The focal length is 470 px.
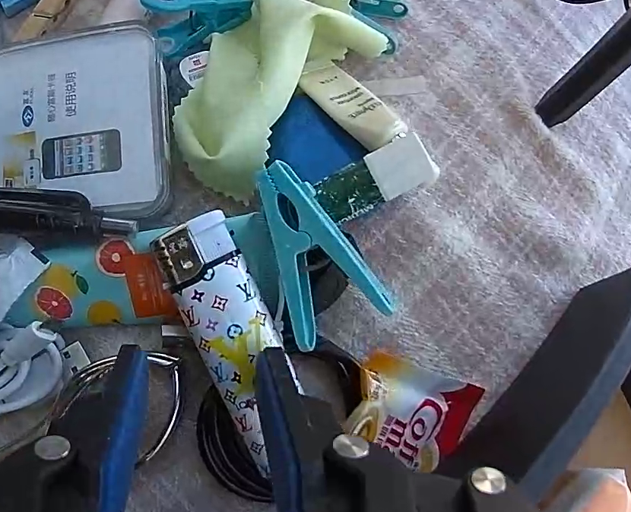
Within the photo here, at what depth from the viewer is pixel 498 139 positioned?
195 mm

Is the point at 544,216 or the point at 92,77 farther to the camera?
the point at 544,216

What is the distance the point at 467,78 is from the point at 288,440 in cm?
18.0

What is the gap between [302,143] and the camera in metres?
0.16

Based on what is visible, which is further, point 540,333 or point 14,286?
point 540,333

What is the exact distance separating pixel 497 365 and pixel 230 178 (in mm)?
122

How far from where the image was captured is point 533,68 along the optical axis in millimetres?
211

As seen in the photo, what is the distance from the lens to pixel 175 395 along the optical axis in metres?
0.15

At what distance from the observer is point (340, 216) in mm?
146

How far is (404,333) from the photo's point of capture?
166mm

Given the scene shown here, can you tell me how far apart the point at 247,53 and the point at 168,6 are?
3.6cm

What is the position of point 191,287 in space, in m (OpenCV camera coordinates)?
(-0.034, 0.009, 0.127)

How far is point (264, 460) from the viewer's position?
0.13 metres

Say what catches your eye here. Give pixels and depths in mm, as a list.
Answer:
- monogram lighter [226,324]: 129 mm

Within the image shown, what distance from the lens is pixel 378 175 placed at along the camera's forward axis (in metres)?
0.14

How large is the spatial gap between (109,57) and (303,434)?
5.20 inches

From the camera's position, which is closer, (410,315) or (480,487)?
(480,487)

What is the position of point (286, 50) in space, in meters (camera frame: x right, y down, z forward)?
(-0.008, -0.071, 0.152)
